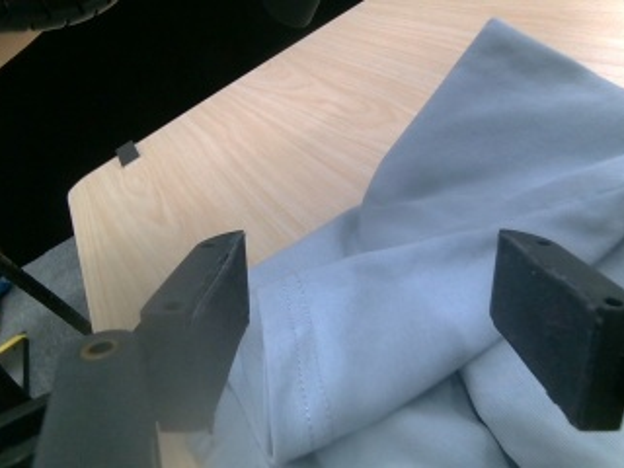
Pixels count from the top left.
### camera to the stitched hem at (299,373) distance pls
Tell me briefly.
Estimated at 6.6 inches.

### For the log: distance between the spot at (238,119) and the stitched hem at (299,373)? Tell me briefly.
Looks like 11.9 inches.

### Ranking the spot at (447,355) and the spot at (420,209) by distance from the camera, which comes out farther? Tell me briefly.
The more distant is the spot at (420,209).

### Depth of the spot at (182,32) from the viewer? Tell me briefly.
It's about 49.9 inches away.

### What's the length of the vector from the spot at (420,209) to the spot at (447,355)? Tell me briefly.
They're about 3.3 inches apart.

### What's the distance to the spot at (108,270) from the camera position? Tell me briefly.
12.6 inches, roughly.

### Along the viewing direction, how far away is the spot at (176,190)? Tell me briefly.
Estimated at 14.4 inches.

